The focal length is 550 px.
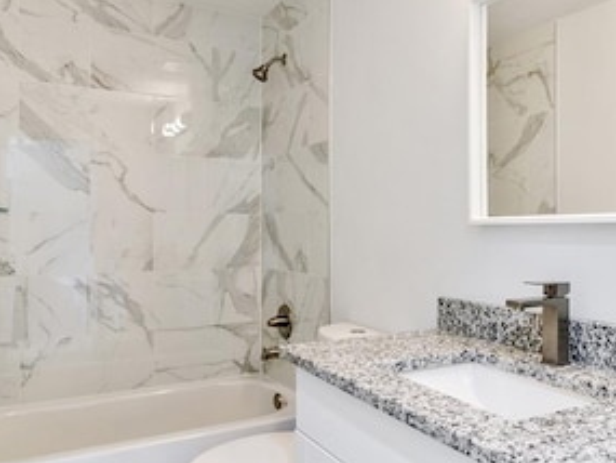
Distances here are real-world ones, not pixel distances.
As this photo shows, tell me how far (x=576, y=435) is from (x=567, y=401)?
0.37 meters

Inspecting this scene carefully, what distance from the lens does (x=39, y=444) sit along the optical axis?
8.21 feet

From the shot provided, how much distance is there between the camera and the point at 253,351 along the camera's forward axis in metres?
3.10

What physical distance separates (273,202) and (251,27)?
1002mm

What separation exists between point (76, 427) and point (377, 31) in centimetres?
218

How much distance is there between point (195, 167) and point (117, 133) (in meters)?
0.42

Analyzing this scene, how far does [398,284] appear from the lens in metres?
1.92

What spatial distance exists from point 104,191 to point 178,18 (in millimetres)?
985

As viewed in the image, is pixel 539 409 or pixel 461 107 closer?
pixel 539 409

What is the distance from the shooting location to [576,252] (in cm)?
126

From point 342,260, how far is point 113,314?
4.09 ft

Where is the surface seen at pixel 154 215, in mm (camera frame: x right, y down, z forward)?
(-779, -83, 2870)

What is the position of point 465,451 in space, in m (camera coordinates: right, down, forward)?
(0.25, 0.34, 0.83)

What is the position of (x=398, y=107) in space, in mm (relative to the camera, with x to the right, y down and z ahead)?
(327, -437, 1906)

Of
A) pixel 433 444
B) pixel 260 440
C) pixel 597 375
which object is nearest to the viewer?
pixel 433 444

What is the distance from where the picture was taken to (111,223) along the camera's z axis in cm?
277

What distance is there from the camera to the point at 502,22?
4.88 feet

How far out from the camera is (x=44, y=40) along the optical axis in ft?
8.64

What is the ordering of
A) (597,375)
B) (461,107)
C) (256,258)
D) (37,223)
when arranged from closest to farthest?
(597,375)
(461,107)
(37,223)
(256,258)

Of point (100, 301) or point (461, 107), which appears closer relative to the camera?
point (461, 107)

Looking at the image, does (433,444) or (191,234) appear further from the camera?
(191,234)

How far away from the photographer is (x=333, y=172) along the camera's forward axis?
7.70 feet

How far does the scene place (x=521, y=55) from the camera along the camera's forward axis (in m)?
1.43
